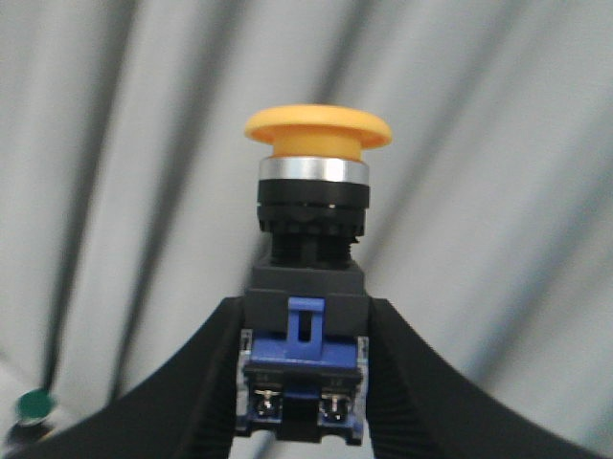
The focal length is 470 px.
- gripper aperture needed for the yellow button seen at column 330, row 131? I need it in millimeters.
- I'd put it at 11 mm.
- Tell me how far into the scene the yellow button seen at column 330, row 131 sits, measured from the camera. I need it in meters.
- I'd say 0.110 m.
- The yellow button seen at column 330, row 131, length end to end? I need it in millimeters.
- That's around 36 mm.
